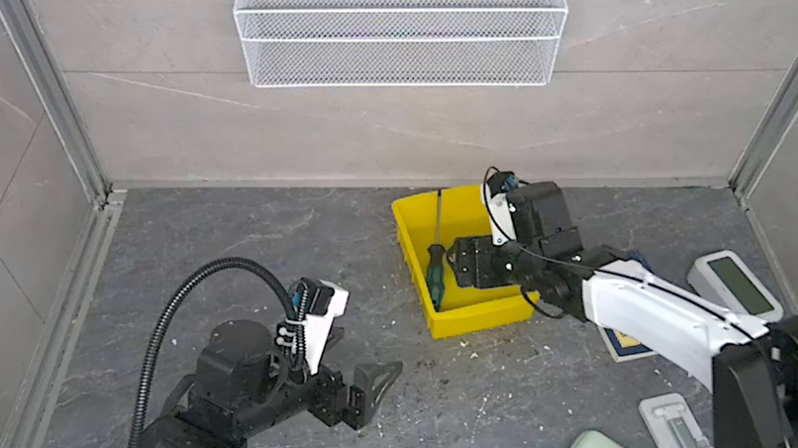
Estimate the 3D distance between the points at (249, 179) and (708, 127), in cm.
83.3
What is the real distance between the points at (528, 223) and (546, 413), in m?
0.329
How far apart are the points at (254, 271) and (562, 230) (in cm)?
35.1
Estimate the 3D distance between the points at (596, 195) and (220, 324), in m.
0.816
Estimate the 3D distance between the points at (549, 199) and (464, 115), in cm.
45.6
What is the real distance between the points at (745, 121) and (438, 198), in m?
0.563
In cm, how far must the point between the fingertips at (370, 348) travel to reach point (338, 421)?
10.6
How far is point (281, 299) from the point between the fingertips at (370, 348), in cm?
17.2
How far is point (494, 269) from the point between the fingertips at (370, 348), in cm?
19.8
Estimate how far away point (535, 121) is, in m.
1.181
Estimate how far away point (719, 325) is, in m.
0.563
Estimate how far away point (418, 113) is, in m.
1.156
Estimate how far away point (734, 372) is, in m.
0.507
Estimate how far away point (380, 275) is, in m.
1.104
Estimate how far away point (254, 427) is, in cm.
65.1
